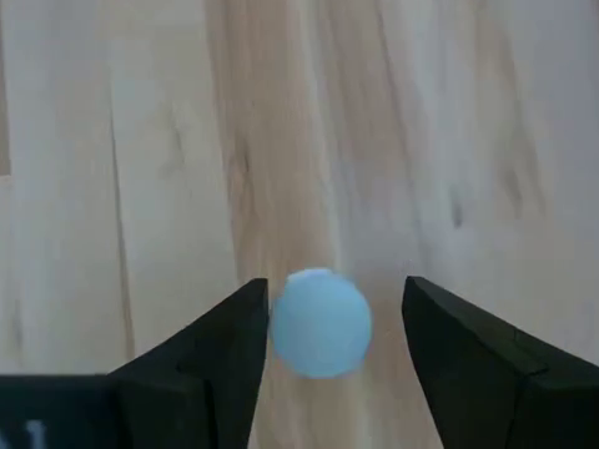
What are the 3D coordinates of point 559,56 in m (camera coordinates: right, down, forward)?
(0.115, -0.074, 0.177)

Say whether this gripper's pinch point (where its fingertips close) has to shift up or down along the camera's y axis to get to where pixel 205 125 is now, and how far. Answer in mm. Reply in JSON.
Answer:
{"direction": "up", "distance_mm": 61}

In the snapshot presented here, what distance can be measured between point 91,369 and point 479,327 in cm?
14.7

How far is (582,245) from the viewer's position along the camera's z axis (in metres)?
0.17

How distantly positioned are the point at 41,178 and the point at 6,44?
0.06 metres

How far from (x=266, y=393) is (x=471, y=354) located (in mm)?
106

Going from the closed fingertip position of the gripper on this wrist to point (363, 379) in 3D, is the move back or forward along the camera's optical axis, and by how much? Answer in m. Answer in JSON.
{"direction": "forward", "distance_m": 0.050}

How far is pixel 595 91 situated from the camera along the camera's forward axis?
176 mm

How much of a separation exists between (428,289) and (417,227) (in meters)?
0.07

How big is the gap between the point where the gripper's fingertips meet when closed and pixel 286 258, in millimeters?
58

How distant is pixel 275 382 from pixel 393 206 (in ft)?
0.28

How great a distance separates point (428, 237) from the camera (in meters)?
0.17

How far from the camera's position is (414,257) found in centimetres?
16.6

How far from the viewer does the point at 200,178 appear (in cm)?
16.8

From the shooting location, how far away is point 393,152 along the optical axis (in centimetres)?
17.1

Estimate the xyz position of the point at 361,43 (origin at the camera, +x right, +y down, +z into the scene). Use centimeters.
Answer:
(2.7, -7.9, 17.6)

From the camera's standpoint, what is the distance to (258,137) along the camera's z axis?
0.559 feet

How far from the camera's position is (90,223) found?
0.540ft

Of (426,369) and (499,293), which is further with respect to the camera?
(499,293)

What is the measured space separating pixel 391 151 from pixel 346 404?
10.4cm

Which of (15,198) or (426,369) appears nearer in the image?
(426,369)

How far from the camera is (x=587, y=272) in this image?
0.545 feet

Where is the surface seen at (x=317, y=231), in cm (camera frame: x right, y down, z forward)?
(0.7, 0.3, 16.6)

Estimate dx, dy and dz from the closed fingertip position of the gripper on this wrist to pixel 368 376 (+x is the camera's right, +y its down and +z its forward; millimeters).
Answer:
(17, 41, 50)

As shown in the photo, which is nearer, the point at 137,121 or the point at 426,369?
the point at 426,369
